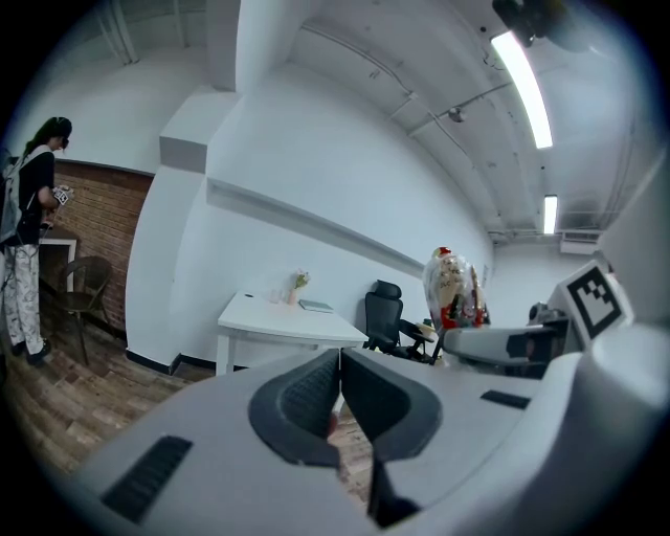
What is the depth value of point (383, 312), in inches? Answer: Approximately 61.0 inches
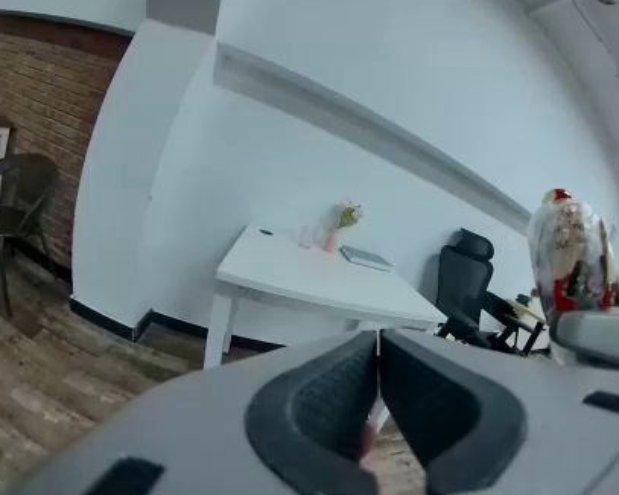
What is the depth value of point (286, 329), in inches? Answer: Approximately 54.1 inches
